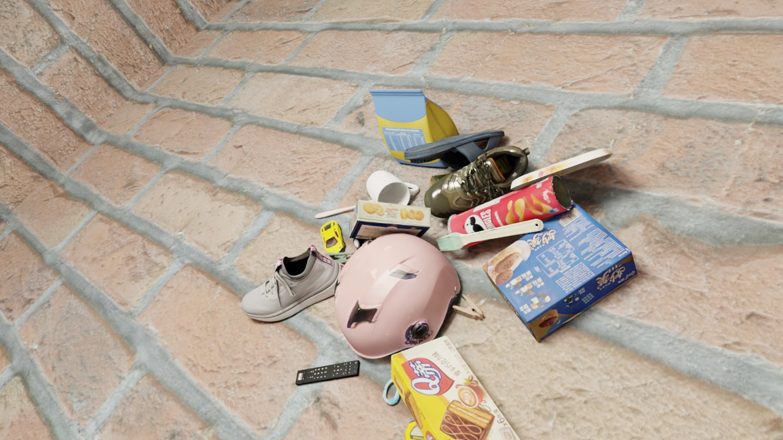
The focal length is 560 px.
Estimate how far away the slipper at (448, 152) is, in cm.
123.3
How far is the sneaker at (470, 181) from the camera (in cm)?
112.1
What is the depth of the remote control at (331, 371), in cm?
109.0
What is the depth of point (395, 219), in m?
1.10
